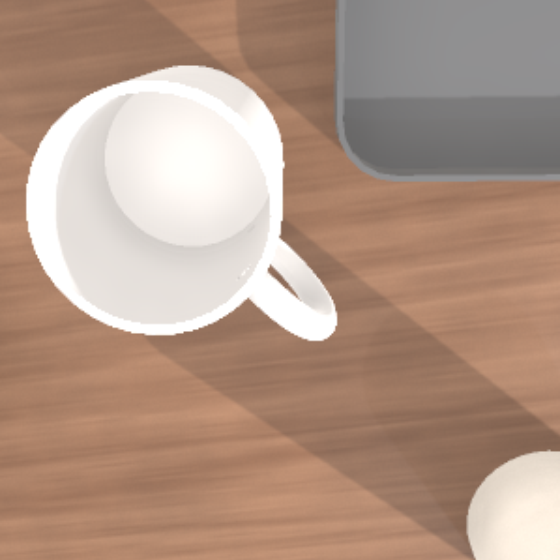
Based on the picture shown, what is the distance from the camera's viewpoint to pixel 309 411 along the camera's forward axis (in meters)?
0.402

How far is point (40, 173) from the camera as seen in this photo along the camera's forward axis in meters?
0.266

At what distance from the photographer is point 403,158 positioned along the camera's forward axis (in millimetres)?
371

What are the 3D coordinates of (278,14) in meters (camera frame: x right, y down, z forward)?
(-0.001, -0.100, 0.361)

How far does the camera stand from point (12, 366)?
1.304 ft

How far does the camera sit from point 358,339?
393 millimetres

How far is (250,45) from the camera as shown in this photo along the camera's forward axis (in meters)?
0.364

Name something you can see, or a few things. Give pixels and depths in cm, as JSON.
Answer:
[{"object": "mug", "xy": [171, 206], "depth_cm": 37.6}]

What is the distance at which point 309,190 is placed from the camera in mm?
378

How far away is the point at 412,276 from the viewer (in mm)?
386

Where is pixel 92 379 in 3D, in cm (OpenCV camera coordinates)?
(-8.0, 4.2, 39.9)
